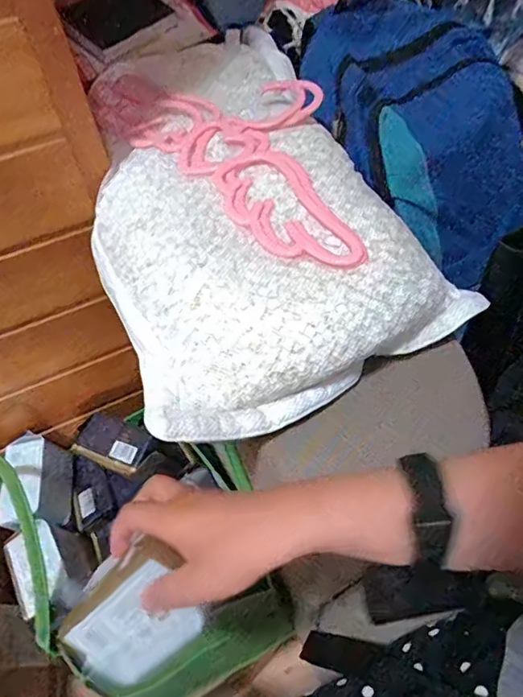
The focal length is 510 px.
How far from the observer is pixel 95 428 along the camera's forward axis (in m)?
0.673

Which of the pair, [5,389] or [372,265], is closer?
[372,265]

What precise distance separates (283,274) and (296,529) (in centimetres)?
19.1

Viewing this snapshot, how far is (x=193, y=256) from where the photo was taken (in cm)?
41.9

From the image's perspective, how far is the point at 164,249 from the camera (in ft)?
1.394

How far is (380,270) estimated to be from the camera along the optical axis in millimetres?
406

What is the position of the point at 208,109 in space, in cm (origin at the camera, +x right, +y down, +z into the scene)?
(-5.6, -25.6, 54.9)

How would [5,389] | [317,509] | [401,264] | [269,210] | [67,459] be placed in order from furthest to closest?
1. [67,459]
2. [5,389]
3. [269,210]
4. [401,264]
5. [317,509]

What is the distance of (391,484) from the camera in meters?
0.304

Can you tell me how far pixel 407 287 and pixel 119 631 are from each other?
1.065 feet

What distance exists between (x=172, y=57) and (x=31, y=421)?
20.87 inches

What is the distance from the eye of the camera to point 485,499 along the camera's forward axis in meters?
0.320

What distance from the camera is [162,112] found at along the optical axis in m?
0.564

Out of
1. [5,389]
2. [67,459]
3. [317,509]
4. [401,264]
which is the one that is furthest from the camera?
[67,459]

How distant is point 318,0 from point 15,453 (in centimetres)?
74.0

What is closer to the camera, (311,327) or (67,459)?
(311,327)

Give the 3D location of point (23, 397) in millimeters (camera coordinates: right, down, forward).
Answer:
(-330, 67, 709)

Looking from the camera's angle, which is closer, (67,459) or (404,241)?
(404,241)

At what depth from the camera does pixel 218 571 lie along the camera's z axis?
0.998 ft

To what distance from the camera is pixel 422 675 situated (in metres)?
0.420

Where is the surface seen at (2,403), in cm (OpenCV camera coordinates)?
(-35.7, 7.6, 70.4)

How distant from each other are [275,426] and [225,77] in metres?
0.476

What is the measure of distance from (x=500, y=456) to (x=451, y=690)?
207mm
